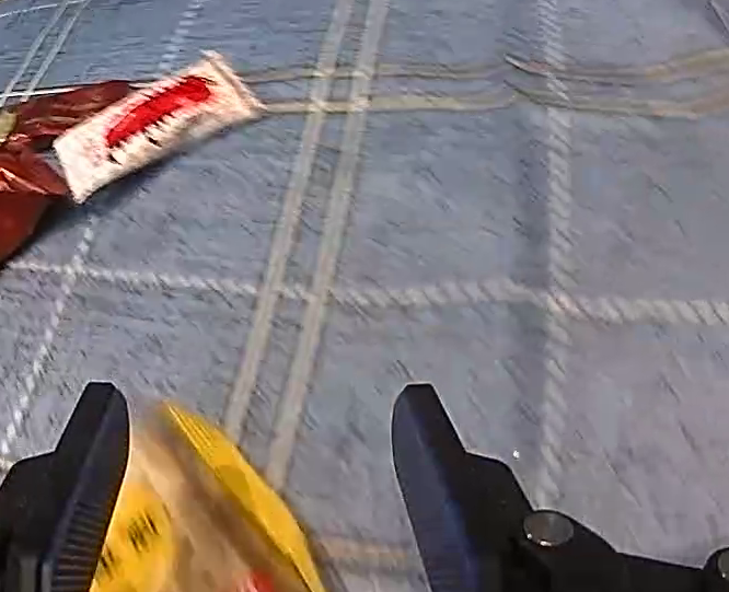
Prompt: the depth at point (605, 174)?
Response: approximately 188 mm

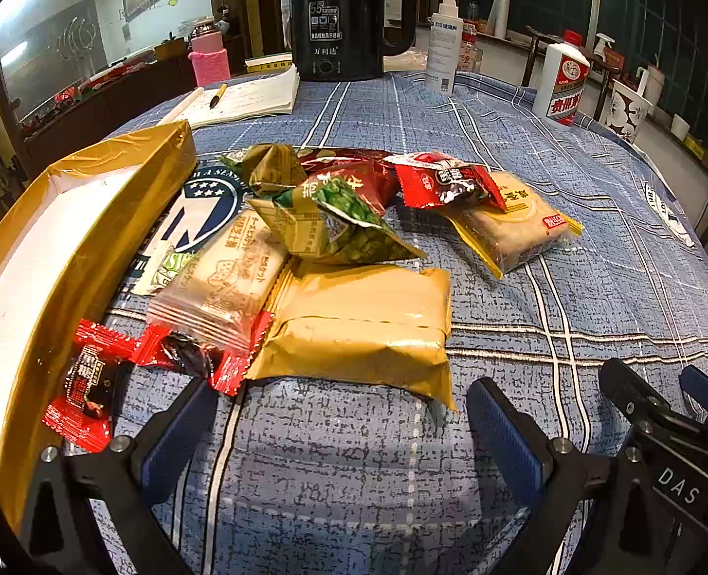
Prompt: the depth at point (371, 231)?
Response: approximately 102 mm

